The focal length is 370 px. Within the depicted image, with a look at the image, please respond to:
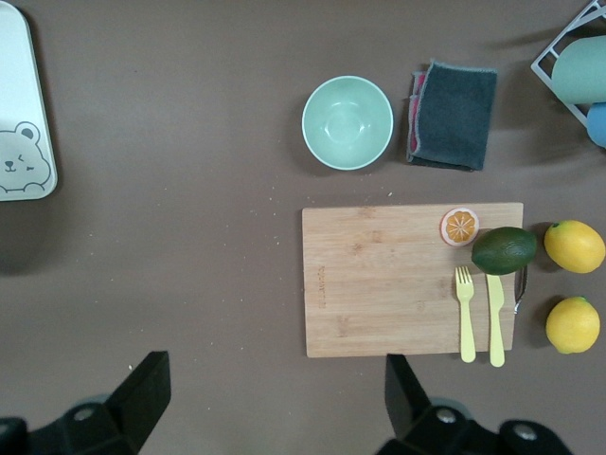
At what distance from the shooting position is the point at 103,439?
94mm

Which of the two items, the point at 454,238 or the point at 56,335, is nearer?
the point at 454,238

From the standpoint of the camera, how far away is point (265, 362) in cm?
59.7

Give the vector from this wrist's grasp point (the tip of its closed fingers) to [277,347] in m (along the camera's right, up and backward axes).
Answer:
(-0.034, -0.131, -0.428)

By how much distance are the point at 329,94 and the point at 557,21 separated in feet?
1.11

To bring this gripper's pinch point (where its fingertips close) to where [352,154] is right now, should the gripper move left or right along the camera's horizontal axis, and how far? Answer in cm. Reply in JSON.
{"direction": "right", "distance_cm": 7.7}

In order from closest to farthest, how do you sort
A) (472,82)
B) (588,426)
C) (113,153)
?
(472,82) < (113,153) < (588,426)

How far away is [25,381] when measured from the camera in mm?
601

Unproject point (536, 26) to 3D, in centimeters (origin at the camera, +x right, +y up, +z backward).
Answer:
(32.4, 28.5, -50.9)

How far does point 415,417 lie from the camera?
112 millimetres

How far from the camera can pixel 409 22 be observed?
19.99 inches

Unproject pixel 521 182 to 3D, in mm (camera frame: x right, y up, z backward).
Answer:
(324, 70, -546)

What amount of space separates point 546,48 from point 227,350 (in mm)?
651

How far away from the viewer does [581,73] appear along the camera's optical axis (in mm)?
437

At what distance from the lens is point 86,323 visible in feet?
1.92

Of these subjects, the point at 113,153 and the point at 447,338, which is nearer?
the point at 113,153

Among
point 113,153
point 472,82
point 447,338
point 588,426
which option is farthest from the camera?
point 588,426

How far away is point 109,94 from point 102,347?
39.5cm

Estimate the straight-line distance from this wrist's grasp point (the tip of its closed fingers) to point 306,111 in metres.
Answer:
0.38

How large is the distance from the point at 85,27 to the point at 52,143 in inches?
6.77

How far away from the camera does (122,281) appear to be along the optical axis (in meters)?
0.57

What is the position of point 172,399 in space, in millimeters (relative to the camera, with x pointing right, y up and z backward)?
(-222, -285, -609)

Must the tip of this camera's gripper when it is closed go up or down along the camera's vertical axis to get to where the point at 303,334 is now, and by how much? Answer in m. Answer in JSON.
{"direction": "down", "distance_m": 0.108}

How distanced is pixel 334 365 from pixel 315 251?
0.20 meters

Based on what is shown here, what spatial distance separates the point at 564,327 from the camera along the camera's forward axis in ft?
1.76

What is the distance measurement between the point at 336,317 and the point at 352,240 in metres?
0.12

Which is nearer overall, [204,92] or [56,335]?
[204,92]
